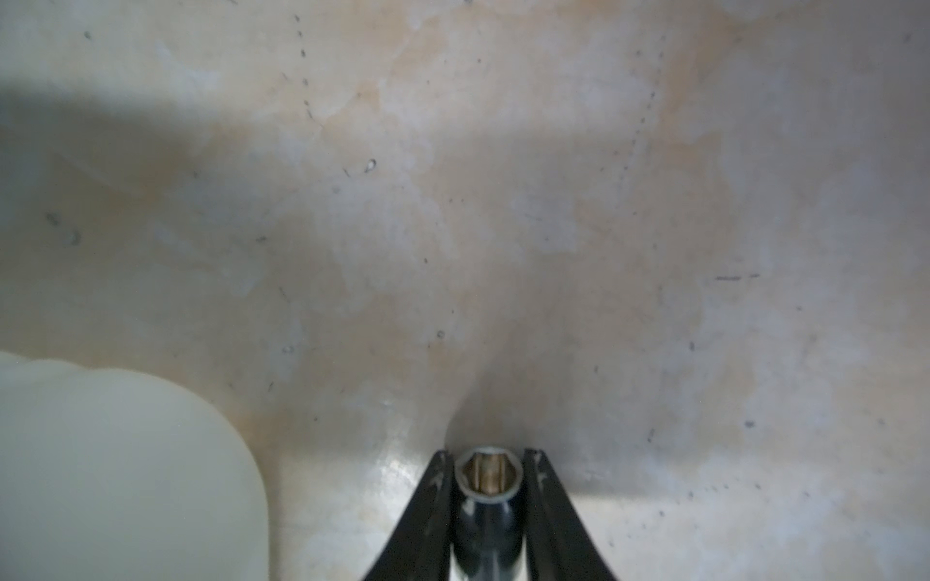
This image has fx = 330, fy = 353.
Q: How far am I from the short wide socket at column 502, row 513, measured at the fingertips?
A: 0.021 m
